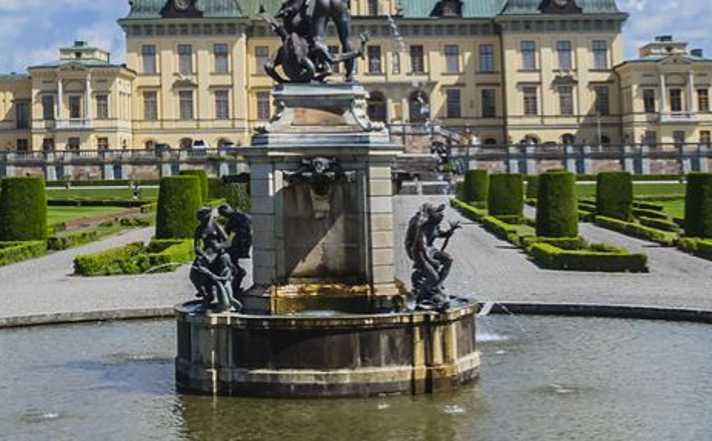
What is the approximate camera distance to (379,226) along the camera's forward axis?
50.8 feet

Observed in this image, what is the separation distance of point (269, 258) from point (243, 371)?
160 cm

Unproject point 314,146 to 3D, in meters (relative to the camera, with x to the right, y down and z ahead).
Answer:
(-0.53, -0.93, 15.35)

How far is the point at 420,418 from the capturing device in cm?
1350

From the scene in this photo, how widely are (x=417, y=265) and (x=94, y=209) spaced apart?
45.1 m

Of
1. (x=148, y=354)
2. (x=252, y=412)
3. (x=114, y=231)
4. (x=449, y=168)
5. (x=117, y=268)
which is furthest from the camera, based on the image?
(x=449, y=168)

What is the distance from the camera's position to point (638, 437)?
1265cm

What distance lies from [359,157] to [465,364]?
290 centimetres

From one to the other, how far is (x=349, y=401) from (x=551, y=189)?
2257 centimetres

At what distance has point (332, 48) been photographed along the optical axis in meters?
17.2

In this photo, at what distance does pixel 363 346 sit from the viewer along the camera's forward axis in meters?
14.6

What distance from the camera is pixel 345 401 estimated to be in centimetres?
1432

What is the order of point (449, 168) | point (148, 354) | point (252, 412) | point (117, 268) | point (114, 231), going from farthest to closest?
point (449, 168) > point (114, 231) > point (117, 268) > point (148, 354) > point (252, 412)

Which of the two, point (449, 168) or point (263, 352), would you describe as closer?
point (263, 352)

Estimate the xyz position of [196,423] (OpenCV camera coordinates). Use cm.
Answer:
(-176, 222, 1341)

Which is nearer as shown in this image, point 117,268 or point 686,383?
point 686,383

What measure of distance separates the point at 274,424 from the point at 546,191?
24.0m

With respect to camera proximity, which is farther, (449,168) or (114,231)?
(449,168)

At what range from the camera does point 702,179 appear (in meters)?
34.6

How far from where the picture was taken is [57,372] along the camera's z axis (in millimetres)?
16515

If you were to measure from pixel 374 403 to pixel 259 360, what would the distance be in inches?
58.2

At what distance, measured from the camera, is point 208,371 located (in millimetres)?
14910

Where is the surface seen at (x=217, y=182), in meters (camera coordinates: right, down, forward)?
(-5.88, -1.63, 51.38)
